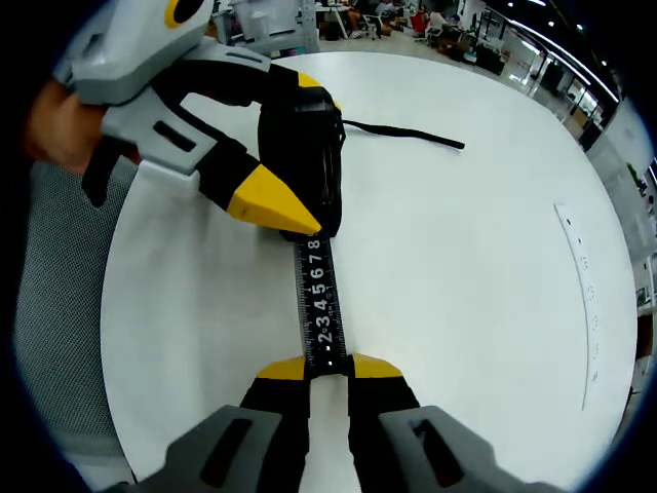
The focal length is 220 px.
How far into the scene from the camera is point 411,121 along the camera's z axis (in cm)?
21.0

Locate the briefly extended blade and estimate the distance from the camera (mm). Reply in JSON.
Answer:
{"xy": [320, 297], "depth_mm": 126}

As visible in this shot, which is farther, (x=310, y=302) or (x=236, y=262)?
(x=236, y=262)

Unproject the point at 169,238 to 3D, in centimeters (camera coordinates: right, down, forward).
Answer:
(-15.1, -1.4, 16.3)

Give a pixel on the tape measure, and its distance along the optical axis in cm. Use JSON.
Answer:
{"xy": [303, 117], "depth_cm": 9.3}

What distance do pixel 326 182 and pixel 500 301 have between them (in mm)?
158

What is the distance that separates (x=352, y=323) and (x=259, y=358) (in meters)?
0.07

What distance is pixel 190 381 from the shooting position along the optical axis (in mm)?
118

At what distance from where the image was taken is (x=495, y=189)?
6.75 inches

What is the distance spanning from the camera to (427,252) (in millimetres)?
149

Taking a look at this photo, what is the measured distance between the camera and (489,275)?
0.14 meters

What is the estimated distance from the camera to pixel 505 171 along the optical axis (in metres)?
0.18

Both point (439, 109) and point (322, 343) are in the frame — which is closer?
point (322, 343)

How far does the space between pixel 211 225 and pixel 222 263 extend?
0.04 m

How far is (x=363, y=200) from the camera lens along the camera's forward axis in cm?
16.7

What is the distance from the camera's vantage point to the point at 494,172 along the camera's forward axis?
0.594ft

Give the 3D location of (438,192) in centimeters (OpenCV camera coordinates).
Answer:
(9.5, -5.4, 16.9)

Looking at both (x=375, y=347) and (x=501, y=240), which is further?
(x=501, y=240)

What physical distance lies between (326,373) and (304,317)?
0.04 metres
